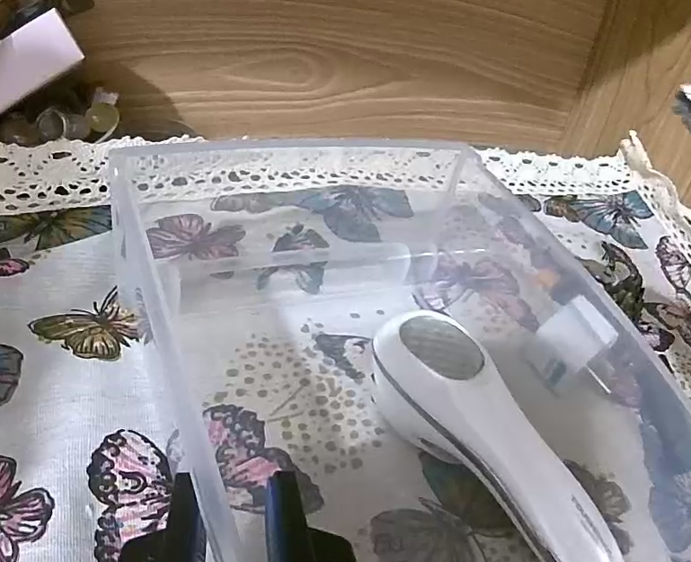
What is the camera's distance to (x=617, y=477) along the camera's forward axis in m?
0.218

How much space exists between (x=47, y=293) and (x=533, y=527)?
215mm

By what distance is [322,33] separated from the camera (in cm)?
36.0

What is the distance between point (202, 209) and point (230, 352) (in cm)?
6.1

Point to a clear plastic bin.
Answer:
(417, 166)

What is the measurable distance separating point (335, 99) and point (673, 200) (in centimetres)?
27.5

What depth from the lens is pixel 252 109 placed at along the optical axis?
1.228ft

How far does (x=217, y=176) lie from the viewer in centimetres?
21.5

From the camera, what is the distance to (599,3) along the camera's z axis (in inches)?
16.37

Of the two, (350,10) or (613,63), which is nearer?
(350,10)

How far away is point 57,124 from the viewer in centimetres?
24.5

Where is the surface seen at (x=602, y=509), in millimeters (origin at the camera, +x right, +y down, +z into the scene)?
(113, 90, 202)

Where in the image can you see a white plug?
[567, 335]

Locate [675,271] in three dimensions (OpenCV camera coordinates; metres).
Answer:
(0.262, -0.016, 0.380)

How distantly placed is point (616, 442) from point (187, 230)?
22.0 cm

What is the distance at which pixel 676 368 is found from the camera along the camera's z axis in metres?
0.292

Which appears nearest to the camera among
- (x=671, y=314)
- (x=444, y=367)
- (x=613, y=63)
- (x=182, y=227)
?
(x=444, y=367)

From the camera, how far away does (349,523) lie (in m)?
0.174

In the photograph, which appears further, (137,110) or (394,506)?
(137,110)
